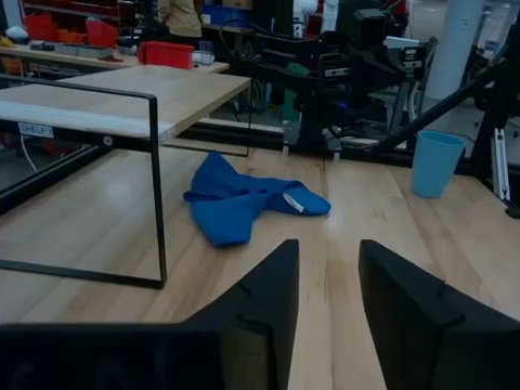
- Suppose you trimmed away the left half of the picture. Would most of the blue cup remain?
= yes
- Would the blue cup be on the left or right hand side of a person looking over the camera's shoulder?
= right
